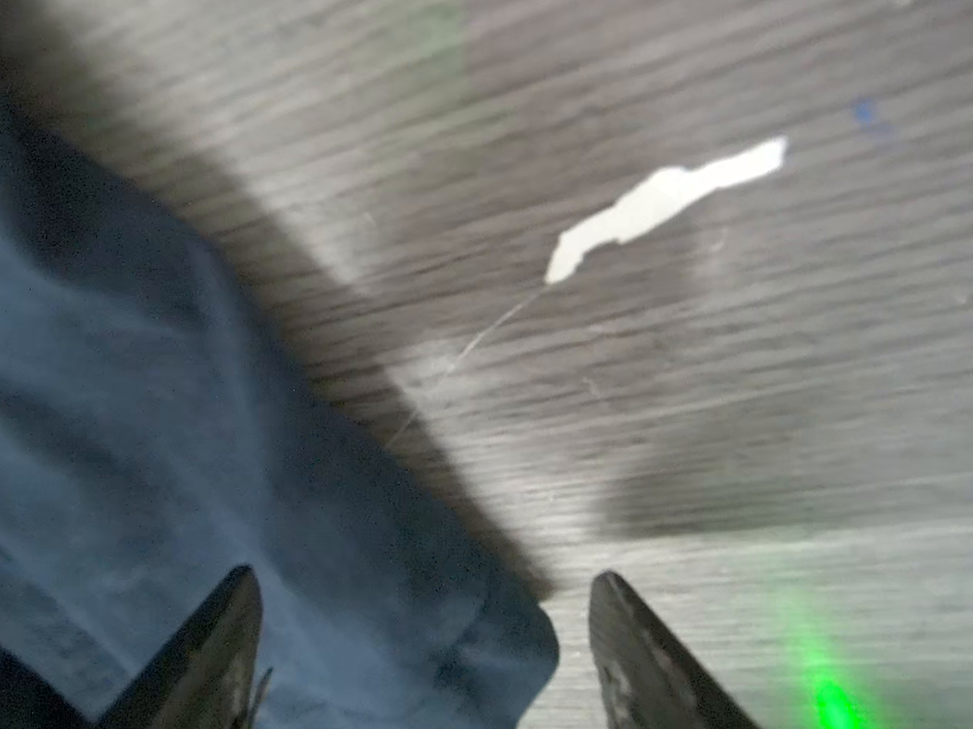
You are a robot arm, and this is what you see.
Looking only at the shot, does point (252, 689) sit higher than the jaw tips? no
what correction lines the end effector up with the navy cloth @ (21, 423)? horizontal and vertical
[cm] left: 7.2 centimeters, up: 2.7 centimeters
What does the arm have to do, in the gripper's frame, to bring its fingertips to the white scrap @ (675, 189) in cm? right: 3.4 centimeters, up: 6.8 centimeters, forward: 0.7 centimeters
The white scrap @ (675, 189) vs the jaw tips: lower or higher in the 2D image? higher
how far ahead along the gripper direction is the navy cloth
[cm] 1.2 centimeters
